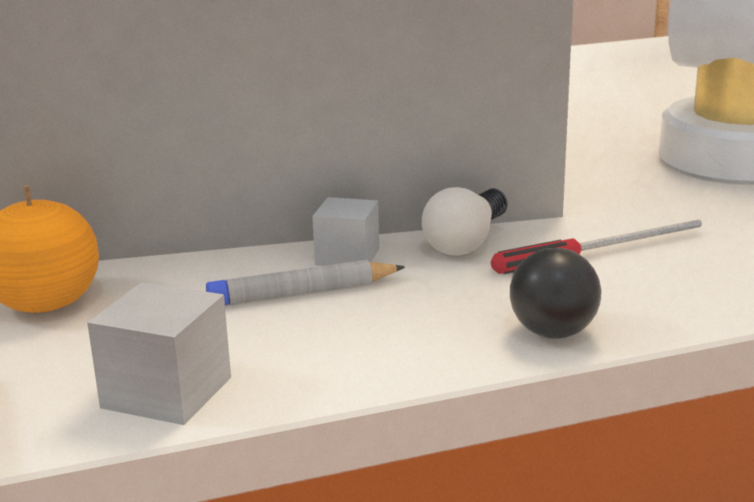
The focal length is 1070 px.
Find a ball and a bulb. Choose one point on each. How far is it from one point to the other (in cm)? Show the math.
Ball: pixel (555, 292), depth ≈ 48.2 cm
Bulb: pixel (461, 219), depth ≈ 57.7 cm
Gap across the image ≈ 5.0 cm
Depth gap = 57.7 - 48.2 = 9.5 cm
Distance = √(gap across the image² + depth gap²) = √(5.0² + 9.5²) = 10.7 cm
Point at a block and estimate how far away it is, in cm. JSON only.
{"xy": [160, 352], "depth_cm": 43.5}
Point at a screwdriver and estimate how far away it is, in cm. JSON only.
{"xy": [516, 256], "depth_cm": 57.1}
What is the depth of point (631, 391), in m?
0.494
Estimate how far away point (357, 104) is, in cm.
59.8
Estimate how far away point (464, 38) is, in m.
0.594
